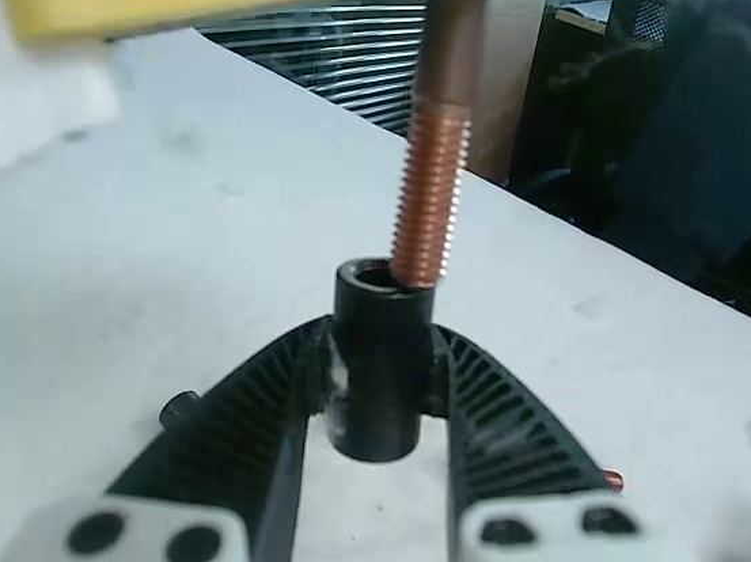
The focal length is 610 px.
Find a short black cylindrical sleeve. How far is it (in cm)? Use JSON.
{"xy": [379, 379], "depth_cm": 12.1}
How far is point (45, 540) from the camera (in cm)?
6.9
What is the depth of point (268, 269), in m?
0.351
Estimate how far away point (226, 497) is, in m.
0.081
